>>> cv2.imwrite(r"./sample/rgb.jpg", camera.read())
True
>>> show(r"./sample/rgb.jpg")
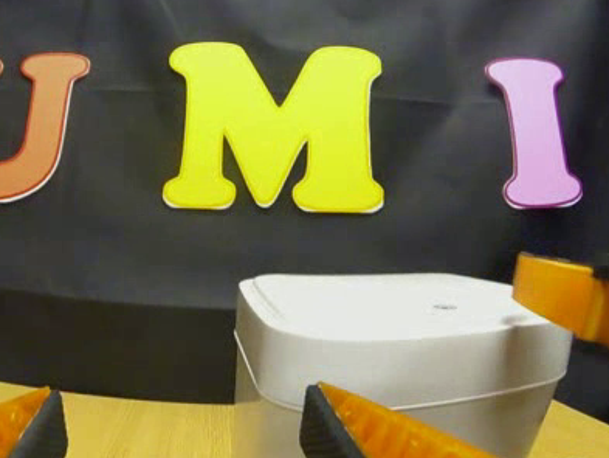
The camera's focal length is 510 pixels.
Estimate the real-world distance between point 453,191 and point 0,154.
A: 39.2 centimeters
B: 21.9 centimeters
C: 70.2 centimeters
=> C
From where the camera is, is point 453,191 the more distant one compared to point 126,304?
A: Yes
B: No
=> A
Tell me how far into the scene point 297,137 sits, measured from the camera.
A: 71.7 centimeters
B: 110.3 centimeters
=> A
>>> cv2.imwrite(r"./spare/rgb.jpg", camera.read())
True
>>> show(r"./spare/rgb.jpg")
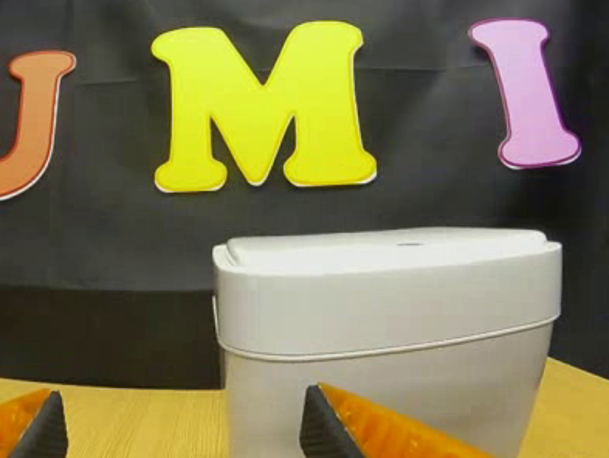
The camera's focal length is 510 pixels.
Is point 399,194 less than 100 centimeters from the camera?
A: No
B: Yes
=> B
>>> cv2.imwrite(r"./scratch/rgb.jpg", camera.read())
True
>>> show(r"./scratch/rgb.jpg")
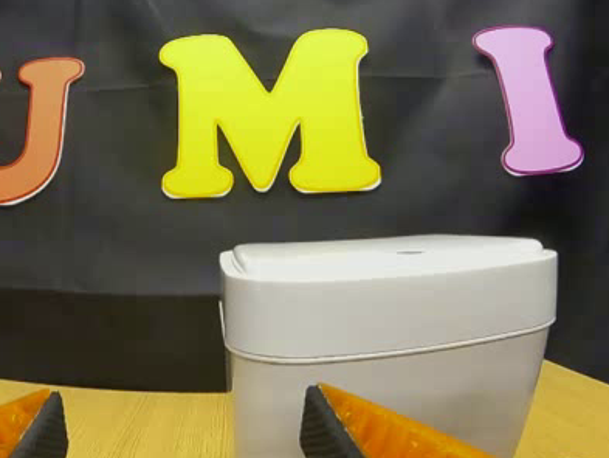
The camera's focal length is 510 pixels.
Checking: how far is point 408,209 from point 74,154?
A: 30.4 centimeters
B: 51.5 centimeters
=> B
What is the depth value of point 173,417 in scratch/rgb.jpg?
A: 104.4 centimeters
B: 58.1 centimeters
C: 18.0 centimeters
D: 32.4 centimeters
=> B
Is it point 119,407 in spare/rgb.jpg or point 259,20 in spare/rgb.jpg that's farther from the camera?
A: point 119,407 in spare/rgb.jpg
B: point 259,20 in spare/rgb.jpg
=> B
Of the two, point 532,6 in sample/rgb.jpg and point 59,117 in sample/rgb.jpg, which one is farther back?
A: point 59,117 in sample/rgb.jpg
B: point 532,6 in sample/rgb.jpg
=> B
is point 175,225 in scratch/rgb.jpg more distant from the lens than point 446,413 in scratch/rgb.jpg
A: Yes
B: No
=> A
